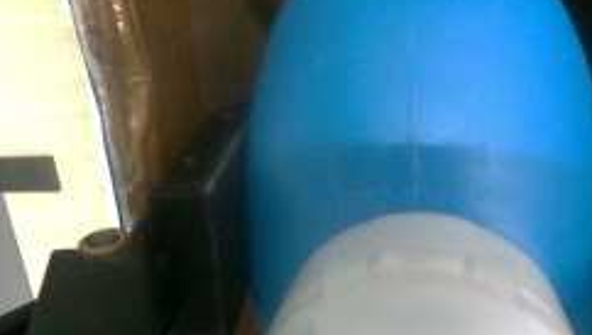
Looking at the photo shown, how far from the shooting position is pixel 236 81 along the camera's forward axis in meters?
0.099

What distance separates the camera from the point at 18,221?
340 mm

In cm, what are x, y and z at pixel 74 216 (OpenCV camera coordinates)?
(-12.7, 2.7, 32.8)

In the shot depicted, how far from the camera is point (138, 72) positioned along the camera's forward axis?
8.1 cm

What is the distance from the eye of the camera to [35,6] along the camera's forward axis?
0.925 feet

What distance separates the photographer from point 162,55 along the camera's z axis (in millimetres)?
87

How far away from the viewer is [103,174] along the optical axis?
31.2 cm

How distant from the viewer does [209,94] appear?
0.087m

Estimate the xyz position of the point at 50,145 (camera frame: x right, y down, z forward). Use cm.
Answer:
(-13.6, -1.3, 31.3)

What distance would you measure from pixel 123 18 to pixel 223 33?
0.115 ft

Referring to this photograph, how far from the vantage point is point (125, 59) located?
8.0 cm

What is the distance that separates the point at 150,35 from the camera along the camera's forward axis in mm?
84

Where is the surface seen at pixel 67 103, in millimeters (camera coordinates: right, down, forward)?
(-122, -35, 300)
